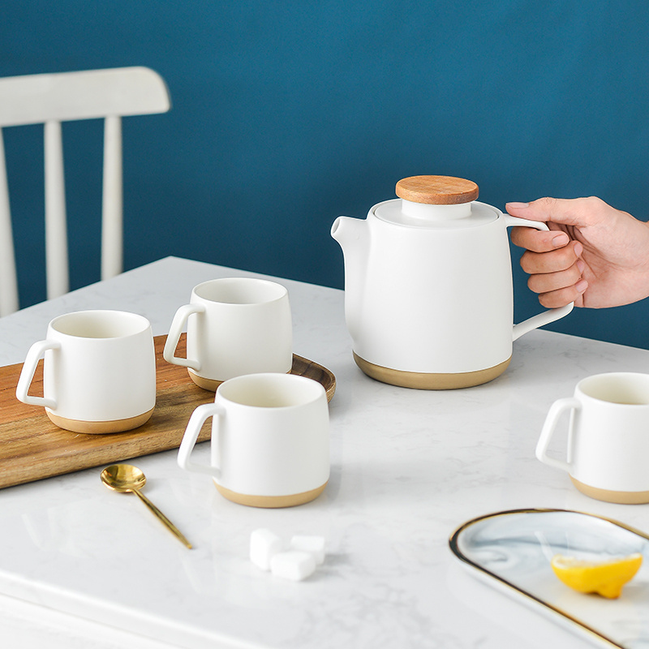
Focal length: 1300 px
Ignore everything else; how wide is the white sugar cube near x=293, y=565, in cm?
2.0 cm.
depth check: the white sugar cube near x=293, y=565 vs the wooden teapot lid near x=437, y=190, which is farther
The wooden teapot lid.
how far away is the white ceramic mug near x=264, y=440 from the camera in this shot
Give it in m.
0.905 m.
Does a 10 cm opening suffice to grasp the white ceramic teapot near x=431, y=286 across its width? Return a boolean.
False
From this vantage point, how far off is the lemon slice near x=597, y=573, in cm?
82.8 cm.
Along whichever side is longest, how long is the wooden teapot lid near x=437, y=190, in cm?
7.1 cm.
